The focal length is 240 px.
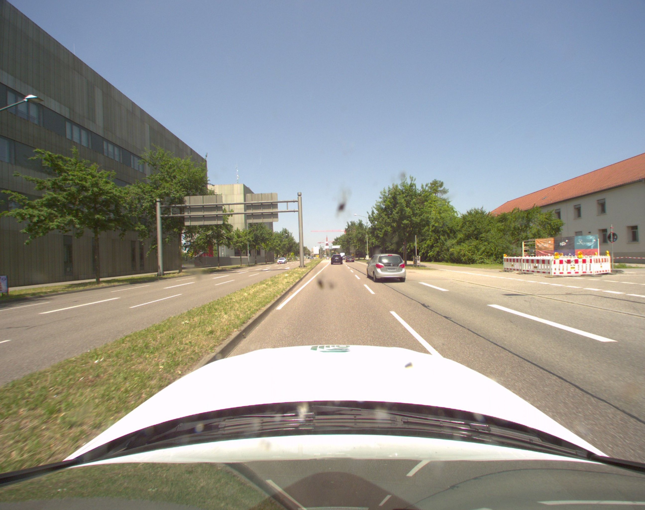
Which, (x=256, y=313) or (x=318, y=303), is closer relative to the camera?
(x=256, y=313)

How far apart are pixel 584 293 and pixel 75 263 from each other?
3606 cm

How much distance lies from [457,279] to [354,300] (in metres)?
9.20

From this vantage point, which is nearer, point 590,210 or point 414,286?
point 414,286

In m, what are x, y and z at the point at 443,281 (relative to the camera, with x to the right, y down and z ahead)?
(6.43, 1.51, 13.33)

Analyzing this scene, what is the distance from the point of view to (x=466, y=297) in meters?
8.45

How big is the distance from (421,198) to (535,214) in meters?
12.4

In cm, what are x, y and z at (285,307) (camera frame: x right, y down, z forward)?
(-122, 157, 712)

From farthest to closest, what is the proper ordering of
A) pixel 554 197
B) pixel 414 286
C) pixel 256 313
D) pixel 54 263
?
pixel 554 197 > pixel 54 263 > pixel 414 286 > pixel 256 313

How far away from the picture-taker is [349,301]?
7.87 meters

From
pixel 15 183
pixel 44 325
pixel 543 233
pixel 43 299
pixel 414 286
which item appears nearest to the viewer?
pixel 44 325

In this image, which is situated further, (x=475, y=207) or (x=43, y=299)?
(x=475, y=207)

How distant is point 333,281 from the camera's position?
14158mm

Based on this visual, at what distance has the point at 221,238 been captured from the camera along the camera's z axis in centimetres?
3729

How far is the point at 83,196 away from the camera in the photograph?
17399 mm

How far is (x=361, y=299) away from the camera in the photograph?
324 inches

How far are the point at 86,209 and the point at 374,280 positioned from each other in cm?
2129

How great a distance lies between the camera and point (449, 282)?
42.2 feet

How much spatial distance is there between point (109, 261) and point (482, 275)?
117ft

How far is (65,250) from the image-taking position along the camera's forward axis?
2250cm

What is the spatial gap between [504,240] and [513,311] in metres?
25.5

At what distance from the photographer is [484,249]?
1086 inches

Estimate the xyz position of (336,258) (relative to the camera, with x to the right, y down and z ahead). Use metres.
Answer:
(1.51, 0.82, 38.58)
